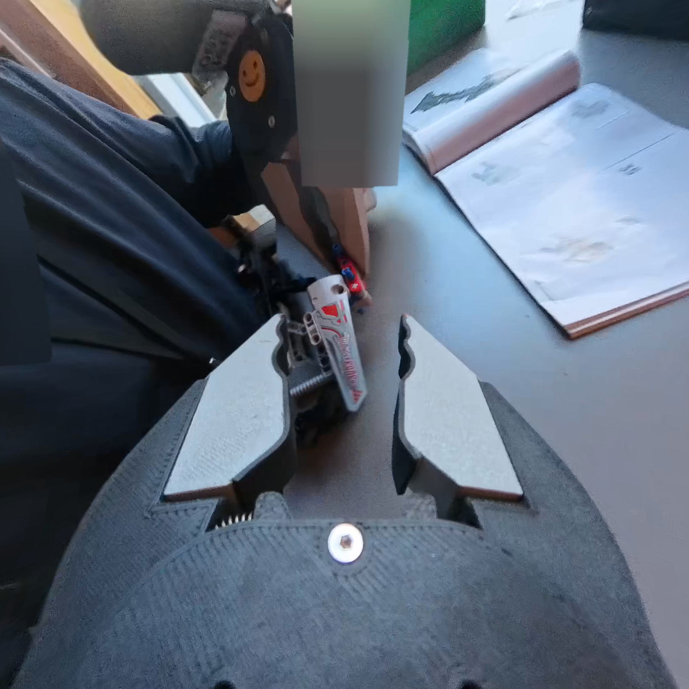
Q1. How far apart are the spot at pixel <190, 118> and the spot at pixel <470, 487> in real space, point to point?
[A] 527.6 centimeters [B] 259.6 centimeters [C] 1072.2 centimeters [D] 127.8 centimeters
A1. A

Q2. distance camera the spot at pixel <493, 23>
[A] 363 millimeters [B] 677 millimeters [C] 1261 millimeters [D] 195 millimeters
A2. A

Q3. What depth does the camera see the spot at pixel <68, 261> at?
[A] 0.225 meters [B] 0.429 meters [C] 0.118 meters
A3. A

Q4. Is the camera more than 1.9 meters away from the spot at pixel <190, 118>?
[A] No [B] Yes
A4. B

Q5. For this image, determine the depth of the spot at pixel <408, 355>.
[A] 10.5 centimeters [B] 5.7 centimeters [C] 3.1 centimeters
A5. A

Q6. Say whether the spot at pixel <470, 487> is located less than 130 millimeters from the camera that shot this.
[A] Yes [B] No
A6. A

